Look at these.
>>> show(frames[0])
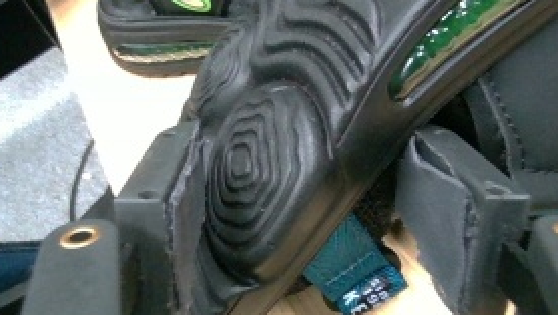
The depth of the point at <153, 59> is 0.200m.
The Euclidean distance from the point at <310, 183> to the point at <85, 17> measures 0.239m.
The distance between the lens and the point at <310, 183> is 0.095m.
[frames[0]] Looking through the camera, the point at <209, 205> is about 0.093m away.
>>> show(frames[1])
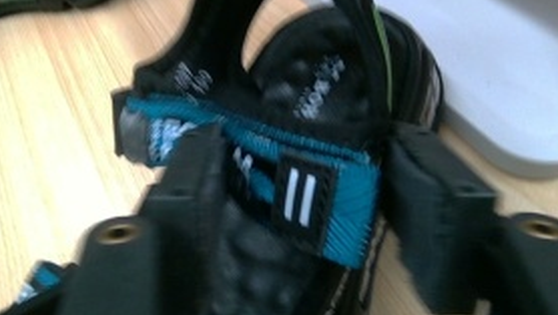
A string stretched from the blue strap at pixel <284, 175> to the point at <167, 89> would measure 0.050m.
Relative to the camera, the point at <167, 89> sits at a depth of 0.122m.
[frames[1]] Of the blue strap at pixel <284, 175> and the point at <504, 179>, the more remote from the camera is the point at <504, 179>.
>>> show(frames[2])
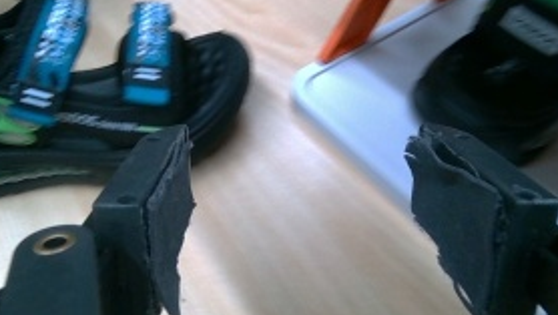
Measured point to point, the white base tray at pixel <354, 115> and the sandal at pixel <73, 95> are 0.148m apart.
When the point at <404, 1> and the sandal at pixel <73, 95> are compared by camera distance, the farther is the point at <404, 1>.
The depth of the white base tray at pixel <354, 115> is 0.249m.
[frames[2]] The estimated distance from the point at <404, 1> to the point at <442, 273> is 0.209m.
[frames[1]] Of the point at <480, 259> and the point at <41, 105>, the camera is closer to the point at <480, 259>.
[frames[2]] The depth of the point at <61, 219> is 0.221m.
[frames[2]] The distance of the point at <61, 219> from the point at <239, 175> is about 0.094m.
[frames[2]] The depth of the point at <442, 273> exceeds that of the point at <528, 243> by 0.127m.
